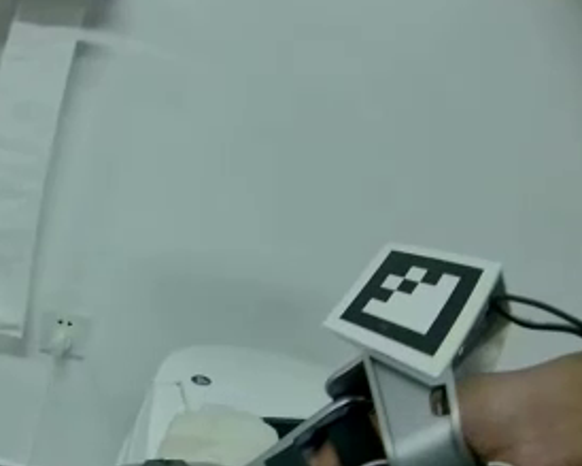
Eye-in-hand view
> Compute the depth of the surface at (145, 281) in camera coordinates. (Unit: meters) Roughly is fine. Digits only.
0.47
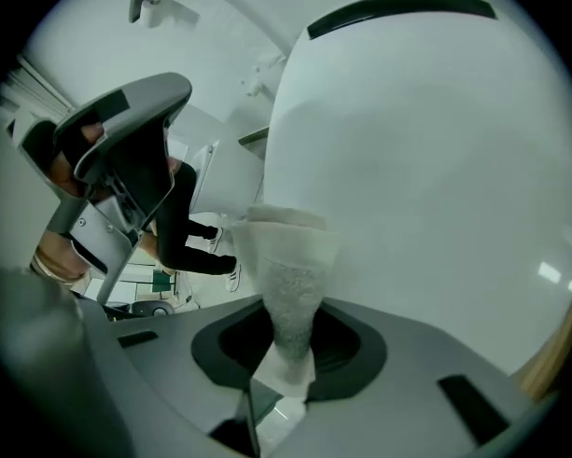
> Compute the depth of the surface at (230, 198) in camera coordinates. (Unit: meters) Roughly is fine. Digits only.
0.84
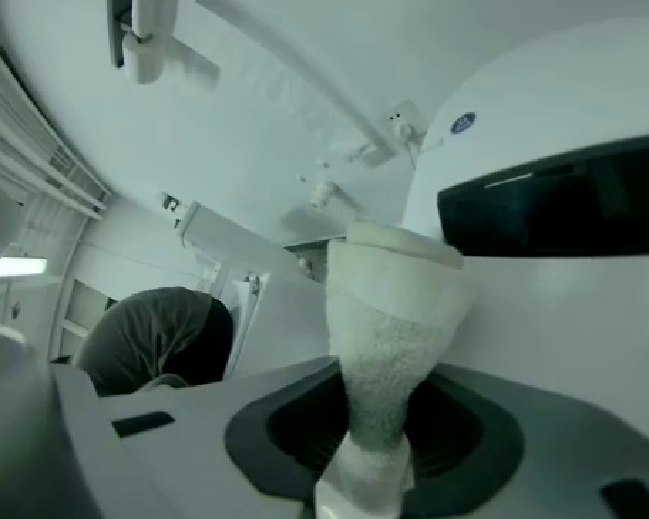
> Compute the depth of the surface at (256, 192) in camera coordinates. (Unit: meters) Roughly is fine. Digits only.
0.94
